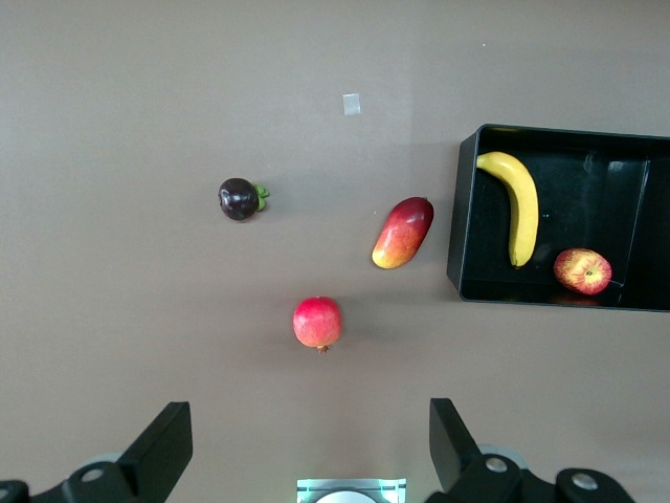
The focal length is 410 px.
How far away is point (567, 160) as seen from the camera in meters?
0.63

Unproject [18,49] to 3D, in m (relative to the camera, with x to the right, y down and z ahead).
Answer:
(-0.467, -0.301, 0.590)

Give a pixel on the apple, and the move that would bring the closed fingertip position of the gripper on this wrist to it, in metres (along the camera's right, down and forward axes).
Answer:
(582, 271), offset (0.375, -0.039, 0.436)

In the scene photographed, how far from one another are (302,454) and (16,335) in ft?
1.70

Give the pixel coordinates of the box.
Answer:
[467, 253]

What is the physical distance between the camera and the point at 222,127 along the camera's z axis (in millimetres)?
614

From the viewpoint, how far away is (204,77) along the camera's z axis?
0.60 m

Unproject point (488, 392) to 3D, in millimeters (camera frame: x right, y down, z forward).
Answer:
(260, 236, 698)

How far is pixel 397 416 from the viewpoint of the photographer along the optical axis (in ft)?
2.31

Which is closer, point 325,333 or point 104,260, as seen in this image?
point 325,333

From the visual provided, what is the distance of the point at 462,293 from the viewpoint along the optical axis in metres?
0.57

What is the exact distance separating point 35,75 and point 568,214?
0.84 meters

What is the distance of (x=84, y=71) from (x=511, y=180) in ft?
2.15

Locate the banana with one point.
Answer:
(520, 204)

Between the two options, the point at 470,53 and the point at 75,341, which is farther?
the point at 75,341

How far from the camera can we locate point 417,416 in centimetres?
70.3

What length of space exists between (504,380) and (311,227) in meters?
0.42

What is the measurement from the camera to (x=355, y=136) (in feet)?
2.04

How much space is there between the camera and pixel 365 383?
2.266ft

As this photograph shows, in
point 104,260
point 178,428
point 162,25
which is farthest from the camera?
point 104,260
